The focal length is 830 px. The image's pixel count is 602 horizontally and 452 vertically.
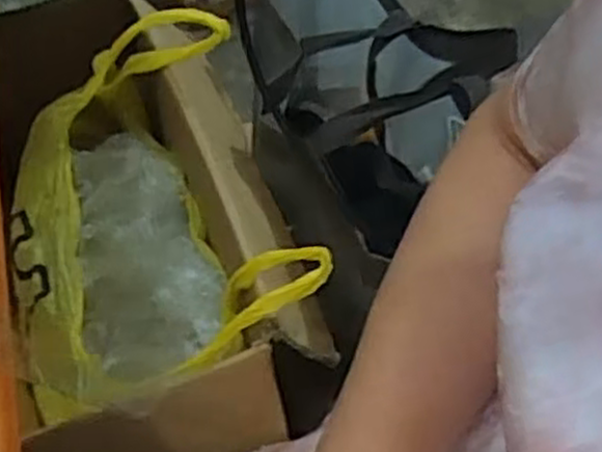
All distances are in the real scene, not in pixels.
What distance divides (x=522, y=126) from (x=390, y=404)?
0.436ft

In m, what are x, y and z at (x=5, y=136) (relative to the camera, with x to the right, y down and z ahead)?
(-0.240, -0.073, 0.665)

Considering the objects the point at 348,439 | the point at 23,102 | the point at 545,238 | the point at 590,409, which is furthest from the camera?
the point at 23,102

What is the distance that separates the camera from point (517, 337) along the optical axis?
244 millimetres

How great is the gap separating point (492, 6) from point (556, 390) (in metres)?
1.335

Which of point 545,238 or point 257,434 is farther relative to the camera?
point 257,434

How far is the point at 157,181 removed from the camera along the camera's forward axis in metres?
0.645

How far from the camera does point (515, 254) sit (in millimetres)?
250

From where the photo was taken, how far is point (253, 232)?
1.889ft

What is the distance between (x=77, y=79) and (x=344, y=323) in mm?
289

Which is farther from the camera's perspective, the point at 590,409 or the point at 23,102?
the point at 23,102

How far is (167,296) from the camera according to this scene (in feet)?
1.999

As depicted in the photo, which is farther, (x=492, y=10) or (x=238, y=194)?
(x=492, y=10)

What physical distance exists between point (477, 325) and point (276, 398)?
0.566 ft

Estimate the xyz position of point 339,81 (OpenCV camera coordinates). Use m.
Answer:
(0.040, -0.149, 0.845)

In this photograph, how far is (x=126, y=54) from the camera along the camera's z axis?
647 mm

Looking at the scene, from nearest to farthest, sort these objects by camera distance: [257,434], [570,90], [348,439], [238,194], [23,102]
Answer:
[570,90] → [348,439] → [257,434] → [238,194] → [23,102]

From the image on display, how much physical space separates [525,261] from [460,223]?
5.12 inches

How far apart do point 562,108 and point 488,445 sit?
6.61 inches

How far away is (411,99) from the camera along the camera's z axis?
60.2 cm

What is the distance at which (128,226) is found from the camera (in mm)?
623

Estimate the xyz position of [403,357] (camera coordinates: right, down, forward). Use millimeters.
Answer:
(44, 57, 365)

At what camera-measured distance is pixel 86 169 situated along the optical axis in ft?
2.072
